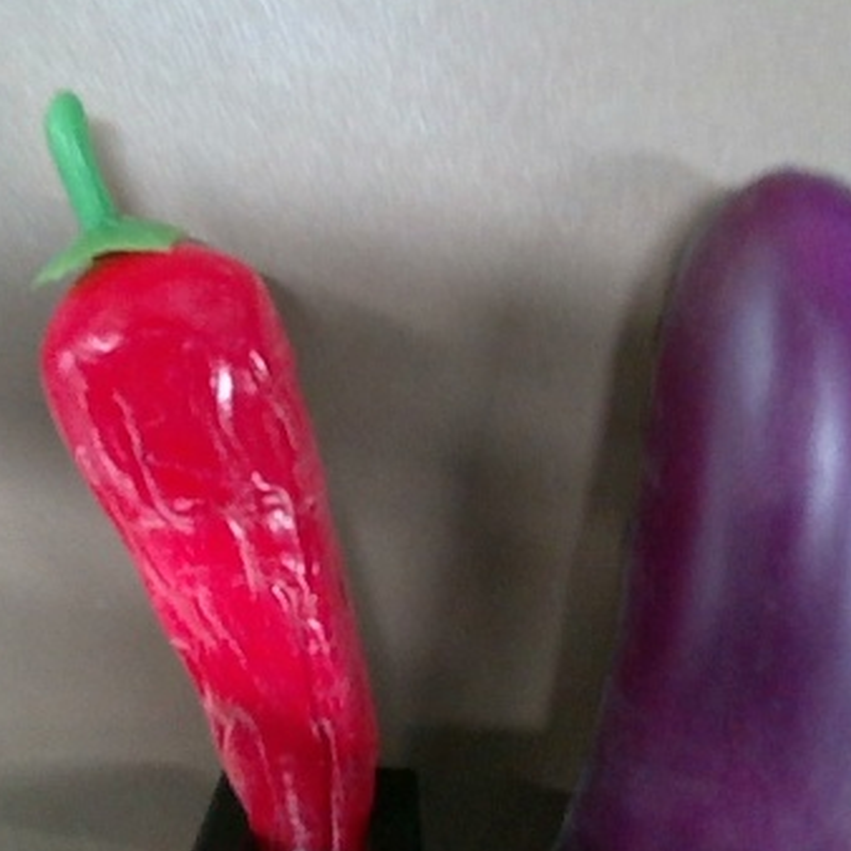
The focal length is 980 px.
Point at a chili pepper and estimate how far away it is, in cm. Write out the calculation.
Position in the image: (227, 537)
Opposite edges: (143, 586), (336, 535)
Span in the image = √((336 − 143)² + (586 − 535)²) = 200 px
True span ≈ 2.4 cm
Distance = focal length × true span / span in the image = 980 × 2.4 / 200 = 11.8 cm
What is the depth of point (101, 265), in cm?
11.8
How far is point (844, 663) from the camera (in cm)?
12.0
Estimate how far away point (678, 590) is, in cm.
12.6
